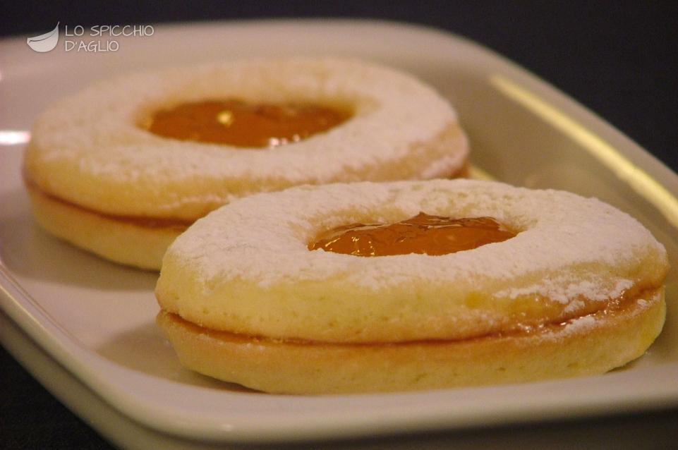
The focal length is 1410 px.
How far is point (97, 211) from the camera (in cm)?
24.9
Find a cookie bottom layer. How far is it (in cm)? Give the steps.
Location: (421, 358)
Opposite edges: (185, 365), (650, 344)
Size in pixels = √((650 − 185)² + (365 − 344)²) = 465 px
Physical size ≈ 6.3 cm
Distance = focal length × physical size ÷ size in pixels = 1410 × 6.3 ÷ 465 = 19.1 cm
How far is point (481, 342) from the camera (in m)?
0.188
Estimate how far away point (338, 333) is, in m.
0.189
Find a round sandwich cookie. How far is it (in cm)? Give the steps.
Location: (410, 288)
Opposite edges: (156, 295), (664, 278)
Size in pixels = √((664 − 156)² + (295 − 278)²) = 508 px
Physical size ≈ 7.0 cm
Distance = focal length × physical size ÷ size in pixels = 1410 × 7.0 ÷ 508 = 19.4 cm
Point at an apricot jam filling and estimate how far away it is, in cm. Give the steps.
Location: (413, 236)
Opposite edges: (308, 245), (516, 233)
Size in pixels = √((516 − 308)² + (245 − 233)²) = 208 px
Physical size ≈ 3.0 cm
Distance = focal length × physical size ÷ size in pixels = 1410 × 3.0 ÷ 208 = 20.3 cm
